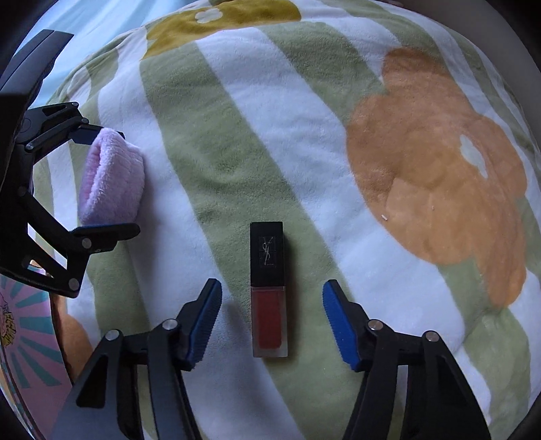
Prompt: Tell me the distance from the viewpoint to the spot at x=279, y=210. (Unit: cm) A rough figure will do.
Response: 14 centimeters

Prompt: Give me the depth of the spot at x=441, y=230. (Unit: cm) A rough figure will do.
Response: 12 centimeters

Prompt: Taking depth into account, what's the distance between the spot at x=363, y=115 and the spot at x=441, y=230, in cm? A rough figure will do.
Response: 11 centimeters

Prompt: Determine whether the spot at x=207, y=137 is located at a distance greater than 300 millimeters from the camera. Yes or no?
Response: no

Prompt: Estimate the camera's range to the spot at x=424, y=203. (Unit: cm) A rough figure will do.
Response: 13 centimeters

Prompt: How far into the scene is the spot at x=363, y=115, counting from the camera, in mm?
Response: 139 millimeters

